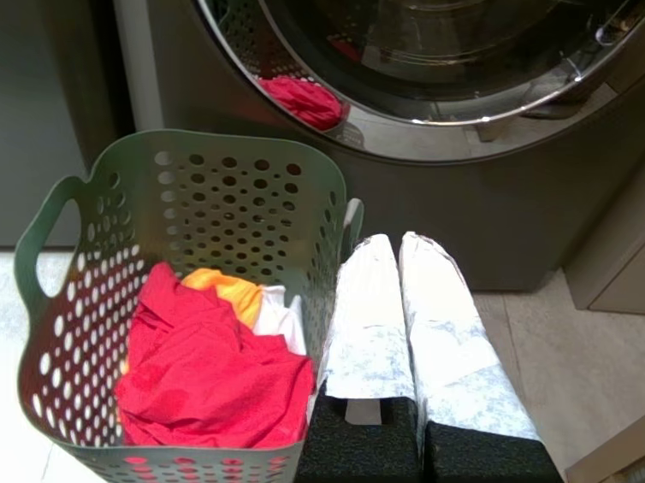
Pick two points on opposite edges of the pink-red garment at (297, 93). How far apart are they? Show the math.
Real size ≈ 8.9 cm
Endpoints: (274, 77), (340, 122)
Size in the image = √((340 - 274)² + (122 - 77)²) = 80 px
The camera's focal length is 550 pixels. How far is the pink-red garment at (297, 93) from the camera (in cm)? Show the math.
Depth = focal length × real size / size in the image = 550 × 8.9 / 80 = 61.2 cm
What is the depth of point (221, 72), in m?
0.607
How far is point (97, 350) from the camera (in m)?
0.606
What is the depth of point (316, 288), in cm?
72.7
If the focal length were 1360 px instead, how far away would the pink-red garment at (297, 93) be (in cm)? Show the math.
Depth = focal length × real size / size in the image = 1360 × 8.9 / 80 = 151.3 cm
